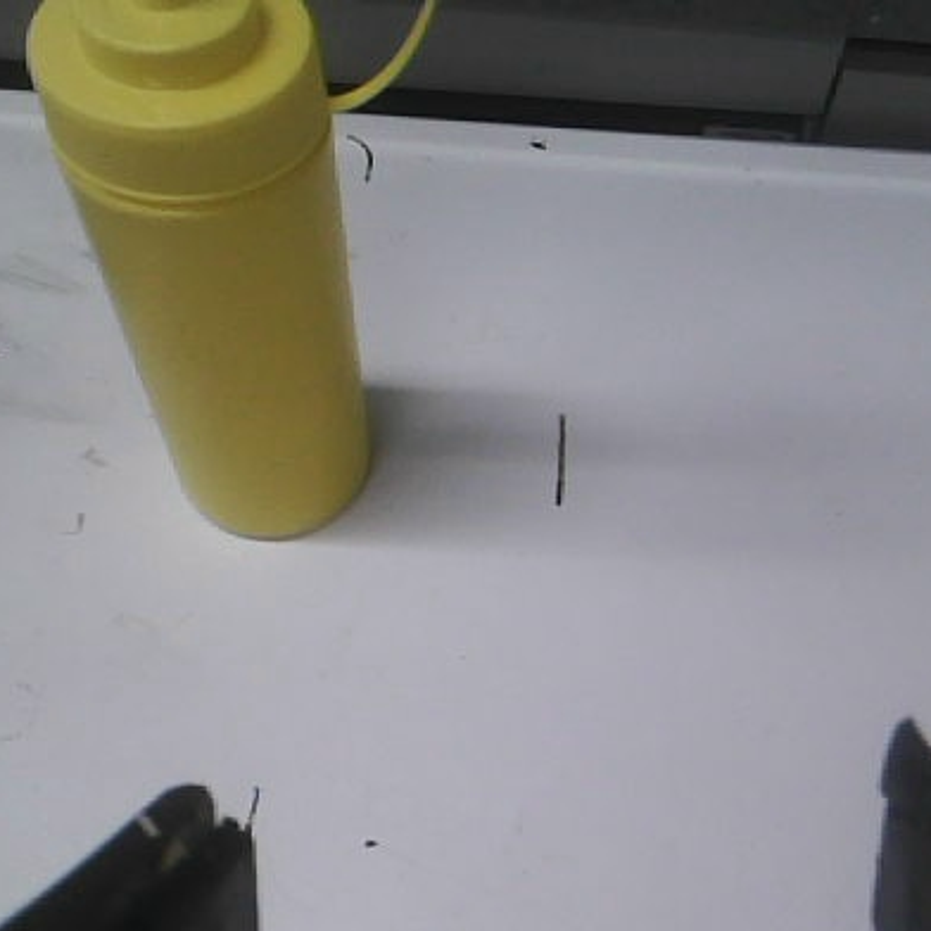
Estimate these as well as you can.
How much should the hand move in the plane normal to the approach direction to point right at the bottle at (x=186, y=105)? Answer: 7.5 cm left; 7.0 cm up
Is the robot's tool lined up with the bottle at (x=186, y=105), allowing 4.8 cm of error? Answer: No
